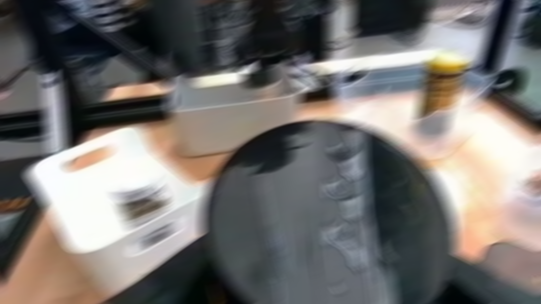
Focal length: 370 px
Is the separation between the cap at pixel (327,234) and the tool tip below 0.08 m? Yes.
